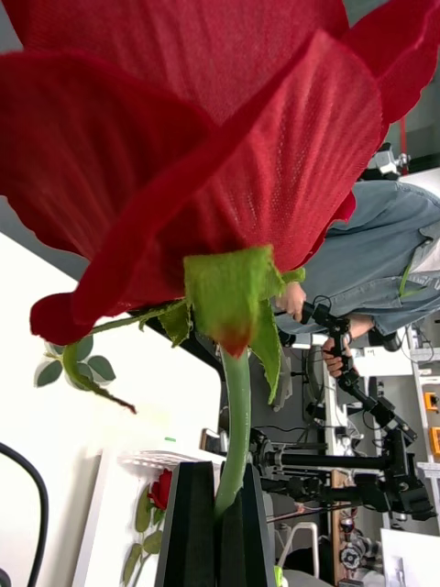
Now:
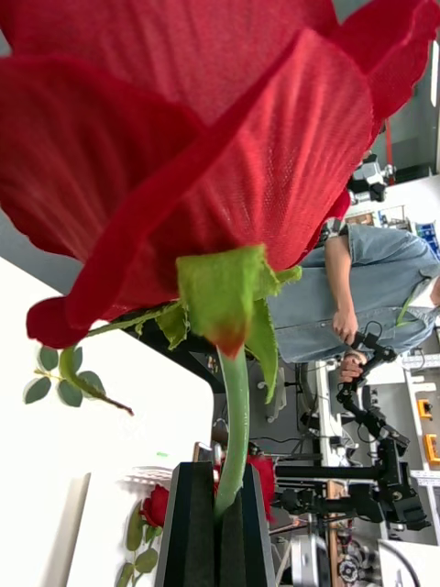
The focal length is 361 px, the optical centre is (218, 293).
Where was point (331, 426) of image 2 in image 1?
[337, 416]
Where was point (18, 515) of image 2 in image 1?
[30, 495]
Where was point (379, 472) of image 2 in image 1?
[385, 463]
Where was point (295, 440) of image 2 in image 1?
[300, 430]
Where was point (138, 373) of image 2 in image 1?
[148, 359]
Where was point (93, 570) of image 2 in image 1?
[102, 549]
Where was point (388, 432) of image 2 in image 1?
[397, 424]
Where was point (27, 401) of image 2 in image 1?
[38, 384]
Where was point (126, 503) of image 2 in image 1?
[135, 486]
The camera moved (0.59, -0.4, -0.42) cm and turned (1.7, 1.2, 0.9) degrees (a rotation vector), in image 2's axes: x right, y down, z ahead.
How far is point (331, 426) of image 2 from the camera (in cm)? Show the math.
Same point in image 1: (337, 416)
Lens distortion: small
Corrected for the turn = (337, 416) rotated by (-1.7, -1.2, -0.9) degrees = (332, 425)
Parallax in x = 332 − 331 = 1 px, too small to triangulate
Depth by eye ≈ 262.0 cm
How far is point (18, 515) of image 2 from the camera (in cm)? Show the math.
Same point in image 1: (30, 495)
Lens distortion: small
Corrected for the turn = (30, 495) rotated by (-1.7, -1.2, -0.9) degrees = (20, 515)
Parallax in x = 20 − 18 = 2 px, too small to triangulate
Depth by eye ≈ 45.9 cm
